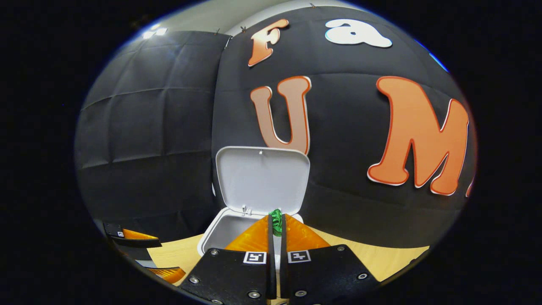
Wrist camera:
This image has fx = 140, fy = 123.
| the spot at (286,61) distance from the crumpled paper at (276,220) | 52.2 cm |
| the crumpled paper at (276,220) depth estimate | 12.9 cm |
| the spot at (290,56) to the spot at (284,75) straight line | 9.3 cm |
| deeper object, the spot at (286,243) vs the spot at (335,216) | the spot at (335,216) |
| the spot at (286,61) range from camera | 36.9 cm |
| the spot at (290,56) z distance from camera | 35.3 cm |
| the spot at (291,201) distance from lens | 29.3 cm |
